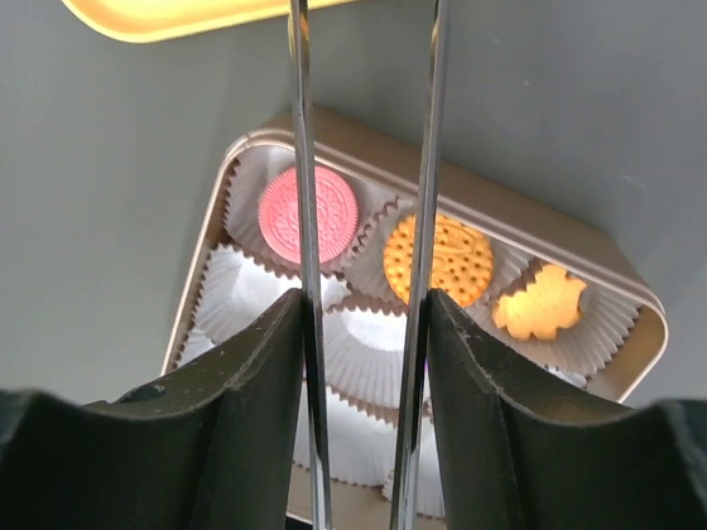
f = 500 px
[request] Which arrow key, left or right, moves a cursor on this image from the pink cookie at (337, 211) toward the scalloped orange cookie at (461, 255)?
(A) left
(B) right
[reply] B
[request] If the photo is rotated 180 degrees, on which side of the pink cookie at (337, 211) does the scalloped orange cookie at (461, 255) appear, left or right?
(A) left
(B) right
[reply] A
